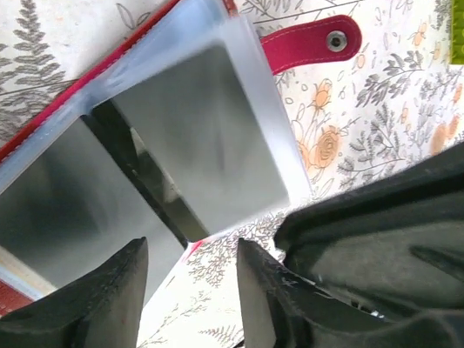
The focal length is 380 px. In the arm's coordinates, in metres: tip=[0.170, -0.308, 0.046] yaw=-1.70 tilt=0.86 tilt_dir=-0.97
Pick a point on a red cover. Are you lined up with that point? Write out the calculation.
Red cover: at (293, 45)
Going straight down, the gripper lands at: (153, 227)
Error right in the picture: about 0.077 m
Error up in the picture: about 0.079 m
Picture right, in the arm's axes = (cos(yaw), sin(yaw)) = (cos(-1.70), sin(-1.70)) = (-0.129, -0.992)
Picture up, in the arm's axes = (-sin(yaw), cos(yaw)) = (0.992, -0.129)
Move = error right * picture right + error up * picture up = 0.077 * (-0.129, -0.992) + 0.079 * (0.992, -0.129) = (0.068, -0.087) m
New position = tip + move = (0.170, -0.308) + (0.068, -0.087) = (0.238, -0.395) m
Distance to move = sqrt(0.068^2 + (-0.087)^2) = 0.110 m
Lined up (within 0.02 m)? 0.110 >= 0.02, so no
